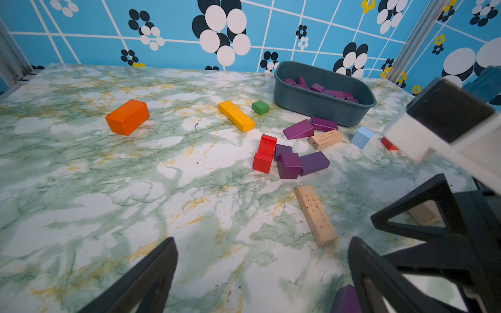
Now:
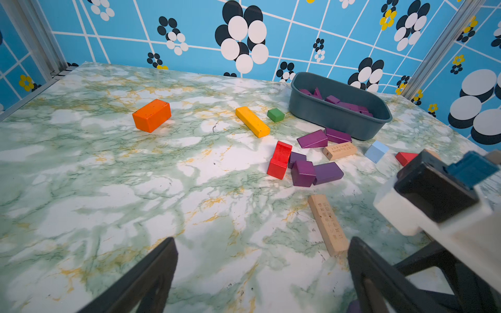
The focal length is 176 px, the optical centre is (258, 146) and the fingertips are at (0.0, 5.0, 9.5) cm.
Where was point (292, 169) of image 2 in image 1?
[279, 162]
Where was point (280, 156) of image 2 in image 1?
[266, 150]
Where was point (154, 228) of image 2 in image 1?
[134, 236]
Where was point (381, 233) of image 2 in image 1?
[367, 218]
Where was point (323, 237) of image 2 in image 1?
[310, 228]
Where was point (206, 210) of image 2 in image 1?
[189, 211]
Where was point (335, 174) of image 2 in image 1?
[322, 163]
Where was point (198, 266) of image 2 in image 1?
[183, 270]
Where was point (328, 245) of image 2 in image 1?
[316, 235]
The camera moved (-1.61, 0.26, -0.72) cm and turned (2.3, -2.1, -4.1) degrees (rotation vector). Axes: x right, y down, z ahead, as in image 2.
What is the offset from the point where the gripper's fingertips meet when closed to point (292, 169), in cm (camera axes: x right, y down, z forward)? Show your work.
Match in image 1: (279, 162)
Lens distortion: small
Without the rotation = (279, 162) rotated by (-2.3, 2.1, 4.1) degrees = (284, 171)
Disparity in x = 284 − 292 = -8 px, too small to triangulate
Depth ≈ 30.0 cm
Right of the camera ≈ 5.8 cm
Down from the camera ≈ 3.7 cm
From the fingertips = (right, down, depth) − fingertips = (5.8, 3.7, 30.0) − (0.0, 5.0, 9.5) = (5.8, -1.3, 20.5) cm
Is that point where the fingertips would close? no
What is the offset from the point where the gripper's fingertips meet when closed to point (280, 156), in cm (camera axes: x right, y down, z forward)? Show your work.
Match in image 1: (266, 150)
Lens distortion: small
Without the rotation = (266, 150) rotated by (-2.3, 2.1, 4.1) degrees = (272, 158)
Disparity in x = 272 − 280 = -8 px, too small to triangulate
Depth ≈ 31.4 cm
Right of the camera = (x − centre x) × depth ÷ focal length = (280 − 258) × 31.4 ÷ 176 = 3.9 cm
Down from the camera = (y − centre y) × depth ÷ focal length = (156 − 146) × 31.4 ÷ 176 = 1.8 cm
From the fingertips = (right, down, depth) − fingertips = (3.9, 1.8, 31.4) − (0.0, 5.0, 9.5) = (3.9, -3.2, 21.9) cm
Is that point where the fingertips would close? no
